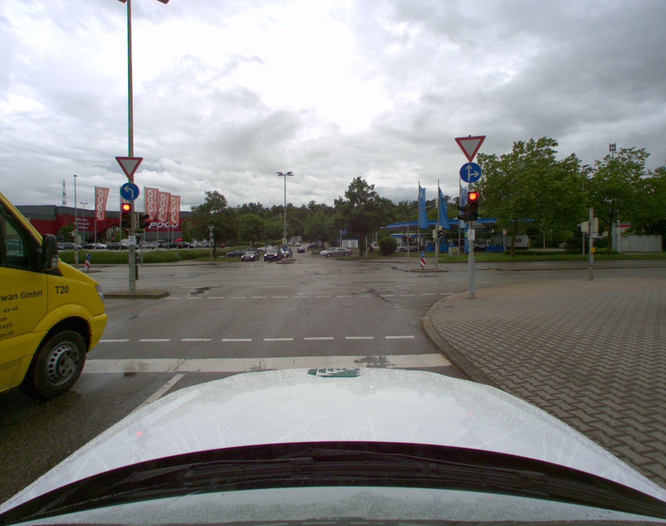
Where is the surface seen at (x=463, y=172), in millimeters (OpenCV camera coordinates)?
(3715, -2578, 9100)

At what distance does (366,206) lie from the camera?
43348 millimetres

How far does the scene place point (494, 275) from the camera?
1768 centimetres

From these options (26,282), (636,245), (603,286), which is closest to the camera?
(26,282)

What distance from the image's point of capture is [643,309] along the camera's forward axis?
22.4 feet

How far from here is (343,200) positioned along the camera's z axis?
44042mm

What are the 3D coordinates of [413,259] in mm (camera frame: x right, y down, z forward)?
(9670, -509, 39009)

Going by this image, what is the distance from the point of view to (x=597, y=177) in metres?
38.7

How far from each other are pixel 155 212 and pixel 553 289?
41015 mm

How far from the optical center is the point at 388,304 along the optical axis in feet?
29.3

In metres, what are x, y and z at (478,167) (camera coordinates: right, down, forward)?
(4.10, -2.69, 9.01)

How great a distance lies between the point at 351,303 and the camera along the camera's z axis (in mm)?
9117

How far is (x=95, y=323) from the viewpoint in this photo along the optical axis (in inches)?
153

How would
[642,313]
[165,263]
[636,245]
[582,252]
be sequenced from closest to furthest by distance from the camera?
[642,313] < [165,263] < [582,252] < [636,245]

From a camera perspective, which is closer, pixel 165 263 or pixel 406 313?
pixel 406 313

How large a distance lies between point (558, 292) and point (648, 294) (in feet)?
6.69

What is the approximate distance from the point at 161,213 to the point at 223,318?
40891 mm

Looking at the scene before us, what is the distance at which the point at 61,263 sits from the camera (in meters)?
3.09

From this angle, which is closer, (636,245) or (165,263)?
(165,263)

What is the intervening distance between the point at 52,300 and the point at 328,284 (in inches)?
435

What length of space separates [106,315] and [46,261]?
48.5 inches

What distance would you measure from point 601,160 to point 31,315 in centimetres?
4953

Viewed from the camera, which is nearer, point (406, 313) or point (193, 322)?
point (193, 322)
